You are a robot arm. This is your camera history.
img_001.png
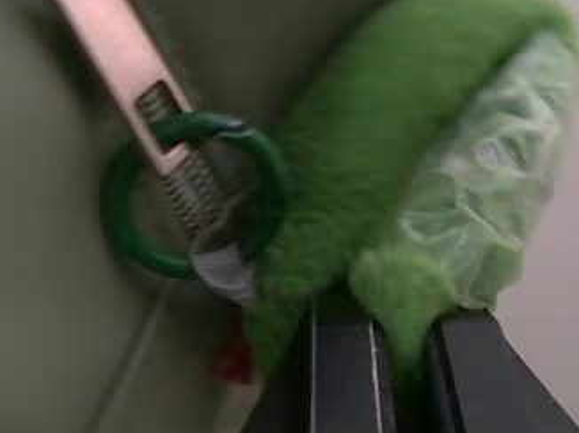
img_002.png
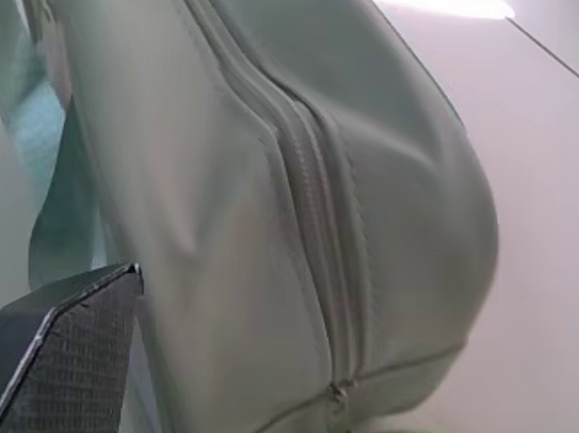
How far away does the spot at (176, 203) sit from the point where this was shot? approx. 13.4 cm
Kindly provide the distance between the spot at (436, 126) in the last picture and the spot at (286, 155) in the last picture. approx. 3.4 cm
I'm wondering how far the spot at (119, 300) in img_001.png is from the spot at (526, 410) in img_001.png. approx. 4.8 cm
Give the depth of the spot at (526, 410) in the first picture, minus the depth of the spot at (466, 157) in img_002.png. -8.8 cm
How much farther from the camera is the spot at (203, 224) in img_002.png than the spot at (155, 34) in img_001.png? 5.1 cm
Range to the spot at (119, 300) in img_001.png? approx. 8.6 cm
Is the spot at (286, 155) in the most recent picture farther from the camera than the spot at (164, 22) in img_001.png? yes
